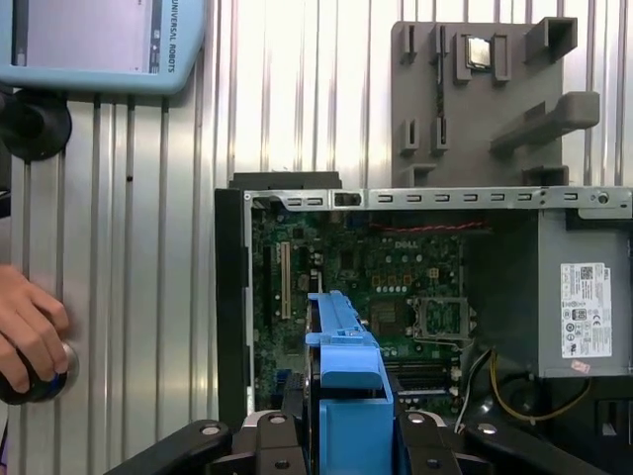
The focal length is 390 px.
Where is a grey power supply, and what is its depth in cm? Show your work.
Location: (584, 297)
Opposite edges: (547, 210), (552, 376)
Apparent size = sqrt((552 - 547)^2 + (376 - 210)^2) = 166 px
True size ≈ 13.6 cm
Distance = focal length * true size / apparent size = 390 * 13.6 / 166 = 32.0 cm
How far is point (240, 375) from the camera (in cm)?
29.6
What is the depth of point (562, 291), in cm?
31.9
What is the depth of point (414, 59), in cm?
46.7
